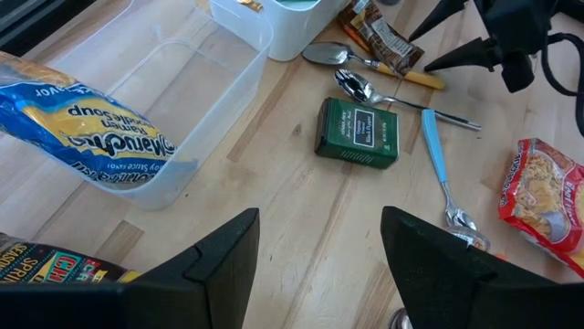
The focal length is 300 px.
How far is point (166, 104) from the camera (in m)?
0.306
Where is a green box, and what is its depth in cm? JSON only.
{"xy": [358, 128], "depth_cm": 30.3}
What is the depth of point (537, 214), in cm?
29.9
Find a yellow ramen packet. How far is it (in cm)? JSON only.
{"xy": [59, 115], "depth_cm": 17.9}
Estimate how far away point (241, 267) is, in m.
0.081
